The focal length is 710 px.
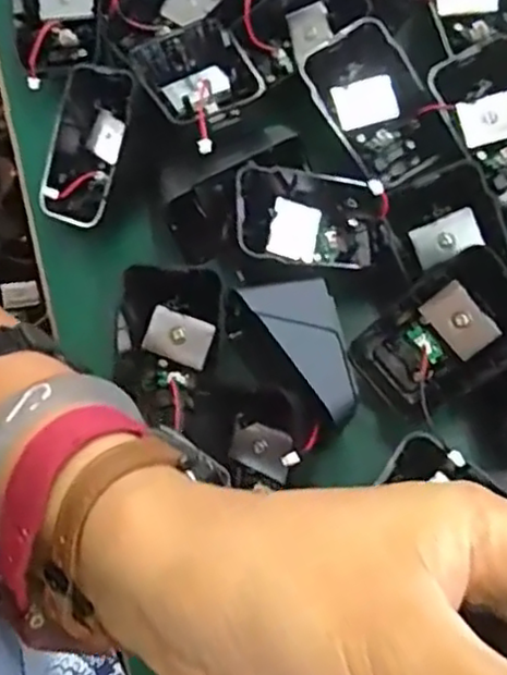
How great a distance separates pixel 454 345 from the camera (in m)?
0.28

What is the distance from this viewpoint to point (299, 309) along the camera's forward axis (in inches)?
11.12

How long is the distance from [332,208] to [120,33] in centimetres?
14.5

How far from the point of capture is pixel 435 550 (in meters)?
0.15

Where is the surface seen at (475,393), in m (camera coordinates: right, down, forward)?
(0.085, 0.022, 0.265)

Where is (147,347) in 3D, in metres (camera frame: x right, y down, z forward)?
(-0.044, 0.005, 0.303)

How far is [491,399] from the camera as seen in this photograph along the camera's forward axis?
0.26 m

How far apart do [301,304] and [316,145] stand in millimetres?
79

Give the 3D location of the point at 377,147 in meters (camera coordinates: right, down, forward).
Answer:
(0.059, -0.088, 0.328)

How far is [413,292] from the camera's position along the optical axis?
0.865 ft

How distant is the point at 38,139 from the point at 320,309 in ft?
0.55

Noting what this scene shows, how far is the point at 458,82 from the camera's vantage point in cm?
30.7

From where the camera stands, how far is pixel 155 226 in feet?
1.11

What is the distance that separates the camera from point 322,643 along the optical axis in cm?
14.2

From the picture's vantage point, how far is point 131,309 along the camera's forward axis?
0.984ft
